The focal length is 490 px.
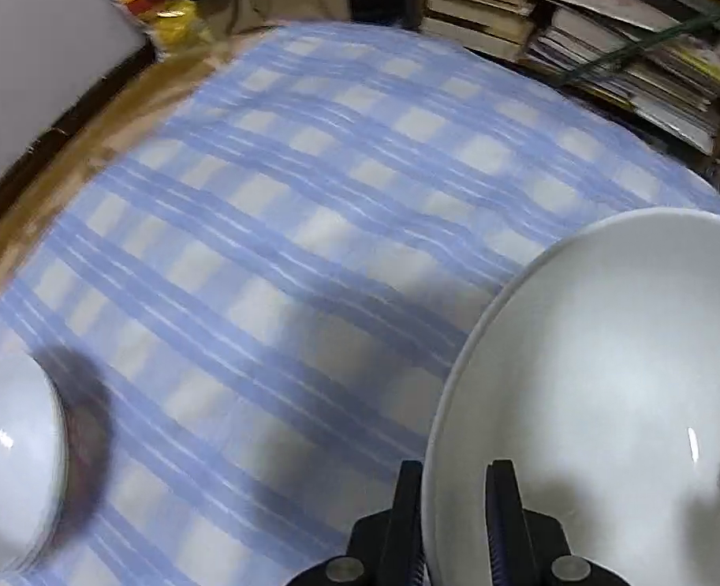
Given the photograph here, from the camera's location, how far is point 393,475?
21.0cm

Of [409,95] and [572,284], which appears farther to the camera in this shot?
[409,95]

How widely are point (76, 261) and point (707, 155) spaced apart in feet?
3.368

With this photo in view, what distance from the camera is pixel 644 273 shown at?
12.7cm

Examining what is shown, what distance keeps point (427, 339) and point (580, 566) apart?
17.5cm

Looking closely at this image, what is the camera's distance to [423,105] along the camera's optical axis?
12.84 inches

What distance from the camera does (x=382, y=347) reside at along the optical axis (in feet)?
0.777

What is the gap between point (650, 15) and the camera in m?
0.672

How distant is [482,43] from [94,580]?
39.16 inches

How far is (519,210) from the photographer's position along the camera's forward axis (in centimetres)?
28.3

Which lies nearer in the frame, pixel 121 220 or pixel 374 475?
pixel 374 475

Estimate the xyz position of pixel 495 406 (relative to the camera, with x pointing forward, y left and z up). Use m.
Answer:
(0.134, -0.039, -0.032)

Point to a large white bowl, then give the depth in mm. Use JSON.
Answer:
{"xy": [649, 437], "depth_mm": 138}

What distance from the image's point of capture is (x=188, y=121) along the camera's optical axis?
34.3cm

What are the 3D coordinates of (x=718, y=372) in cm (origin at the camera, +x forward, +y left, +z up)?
(12.8, -11.7, -2.4)

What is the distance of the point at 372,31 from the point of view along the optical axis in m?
0.395

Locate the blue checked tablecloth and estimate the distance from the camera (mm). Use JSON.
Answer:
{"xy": [278, 247], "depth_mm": 268}

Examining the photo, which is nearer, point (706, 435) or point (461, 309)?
point (706, 435)

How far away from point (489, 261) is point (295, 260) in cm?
10.7
